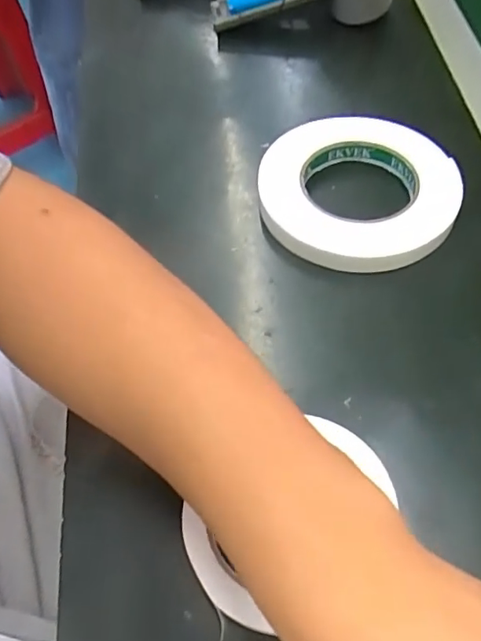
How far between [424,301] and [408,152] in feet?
0.382

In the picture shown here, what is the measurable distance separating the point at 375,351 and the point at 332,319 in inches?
1.29

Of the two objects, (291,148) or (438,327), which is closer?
(438,327)

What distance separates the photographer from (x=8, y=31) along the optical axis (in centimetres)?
116.7

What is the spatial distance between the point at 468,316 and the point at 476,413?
0.210 ft

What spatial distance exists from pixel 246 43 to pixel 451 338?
0.335 m

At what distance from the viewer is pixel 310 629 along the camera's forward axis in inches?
5.57

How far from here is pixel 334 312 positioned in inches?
12.62

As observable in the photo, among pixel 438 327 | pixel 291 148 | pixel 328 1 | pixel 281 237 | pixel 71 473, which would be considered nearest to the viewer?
pixel 71 473

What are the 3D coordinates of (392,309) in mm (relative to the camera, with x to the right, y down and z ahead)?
(96, -5, 321)

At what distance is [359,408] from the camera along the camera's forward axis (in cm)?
28.5

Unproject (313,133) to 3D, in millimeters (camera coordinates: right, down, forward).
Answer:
(55, -130, 395)

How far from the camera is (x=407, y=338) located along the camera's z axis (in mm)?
311

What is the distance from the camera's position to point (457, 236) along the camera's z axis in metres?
0.343

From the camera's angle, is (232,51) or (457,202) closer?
(457,202)

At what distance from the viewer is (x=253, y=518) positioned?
0.159 metres

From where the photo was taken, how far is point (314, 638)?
0.459 ft

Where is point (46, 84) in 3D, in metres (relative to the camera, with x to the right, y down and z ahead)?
(-0.400, -0.480, 1.218)

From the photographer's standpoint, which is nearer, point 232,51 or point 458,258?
point 458,258

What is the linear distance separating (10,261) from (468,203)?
28.7 centimetres

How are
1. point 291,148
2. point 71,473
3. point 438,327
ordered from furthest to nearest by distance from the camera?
point 291,148 → point 438,327 → point 71,473

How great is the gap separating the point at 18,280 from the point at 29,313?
0.047 ft

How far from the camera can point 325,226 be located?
1.129ft
